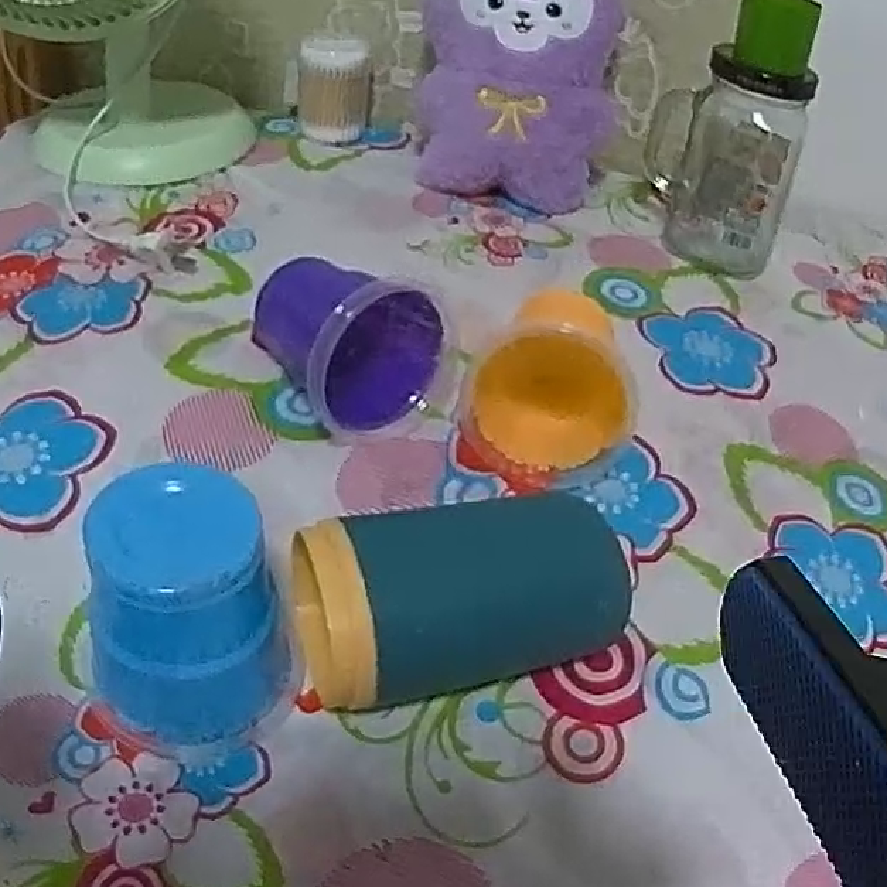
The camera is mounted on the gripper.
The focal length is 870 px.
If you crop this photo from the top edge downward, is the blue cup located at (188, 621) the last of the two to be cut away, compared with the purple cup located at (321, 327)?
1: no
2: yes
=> 2: yes
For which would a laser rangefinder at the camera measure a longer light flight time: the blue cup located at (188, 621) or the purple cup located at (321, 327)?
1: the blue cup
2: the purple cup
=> 2: the purple cup
